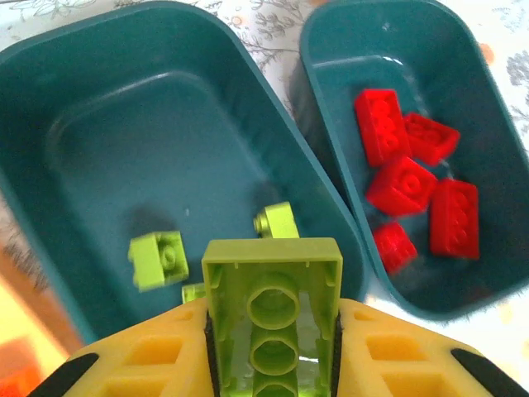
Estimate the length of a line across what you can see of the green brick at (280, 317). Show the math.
Physical size ≈ 3.0 cm
Edges: (212, 317), (335, 317)
Size in pixels = 335 − 212 = 123 px
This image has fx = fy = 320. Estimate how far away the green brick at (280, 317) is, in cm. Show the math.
Depth = focal length × physical size ÷ size in pixels = 320 × 3.0 ÷ 123 = 7.8 cm
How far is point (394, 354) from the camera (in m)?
0.070
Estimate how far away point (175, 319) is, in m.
0.078
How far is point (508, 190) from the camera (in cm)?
26.8
